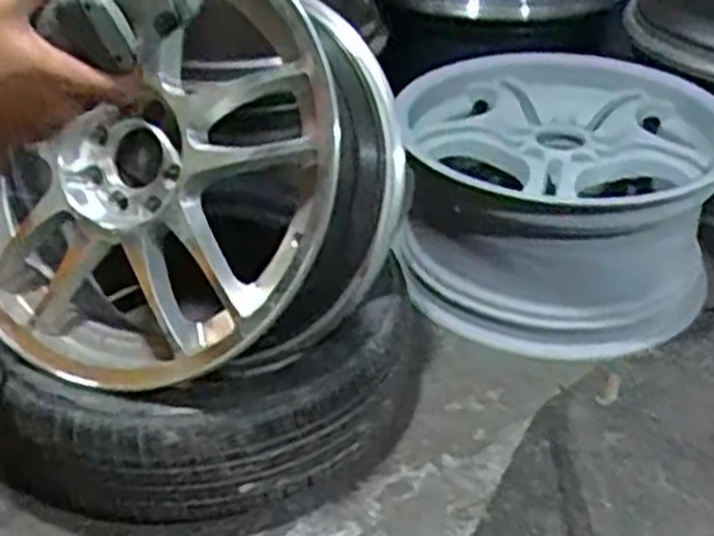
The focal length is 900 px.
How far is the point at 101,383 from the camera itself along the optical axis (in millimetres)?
886

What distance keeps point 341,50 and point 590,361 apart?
53.5 centimetres

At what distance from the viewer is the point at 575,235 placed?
1.137 metres

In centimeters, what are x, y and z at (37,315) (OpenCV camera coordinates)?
(-34.4, 5.2, 97.0)

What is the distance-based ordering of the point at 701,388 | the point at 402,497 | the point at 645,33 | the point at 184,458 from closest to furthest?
1. the point at 184,458
2. the point at 402,497
3. the point at 701,388
4. the point at 645,33

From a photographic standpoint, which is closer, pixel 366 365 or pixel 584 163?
pixel 366 365

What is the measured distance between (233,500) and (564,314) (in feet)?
1.700

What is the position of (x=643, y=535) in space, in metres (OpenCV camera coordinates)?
(0.296, 0.276, 0.928)

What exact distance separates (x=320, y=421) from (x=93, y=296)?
0.279m

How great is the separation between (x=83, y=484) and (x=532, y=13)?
1.309 metres

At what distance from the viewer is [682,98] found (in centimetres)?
131.9

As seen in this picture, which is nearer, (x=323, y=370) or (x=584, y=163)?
(x=323, y=370)

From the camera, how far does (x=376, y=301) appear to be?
1.032 metres

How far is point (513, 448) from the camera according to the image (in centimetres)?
103.6

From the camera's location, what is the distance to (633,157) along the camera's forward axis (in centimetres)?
123.3

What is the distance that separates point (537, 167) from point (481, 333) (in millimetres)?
255

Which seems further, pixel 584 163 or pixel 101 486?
pixel 584 163

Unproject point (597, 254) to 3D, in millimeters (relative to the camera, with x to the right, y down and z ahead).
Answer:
(311, -17, 1160)

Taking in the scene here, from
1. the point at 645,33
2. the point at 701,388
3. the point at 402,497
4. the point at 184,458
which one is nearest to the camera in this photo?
the point at 184,458

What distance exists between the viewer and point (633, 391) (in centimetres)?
110.8

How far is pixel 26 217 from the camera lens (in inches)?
36.56

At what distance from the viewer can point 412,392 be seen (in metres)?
1.065

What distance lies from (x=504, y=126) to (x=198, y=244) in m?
0.560
